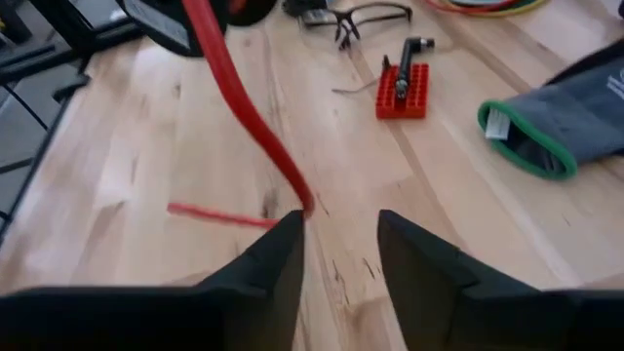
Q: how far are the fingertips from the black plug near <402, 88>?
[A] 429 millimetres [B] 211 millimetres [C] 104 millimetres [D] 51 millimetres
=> B
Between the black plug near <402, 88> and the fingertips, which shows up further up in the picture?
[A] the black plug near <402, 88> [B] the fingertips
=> A
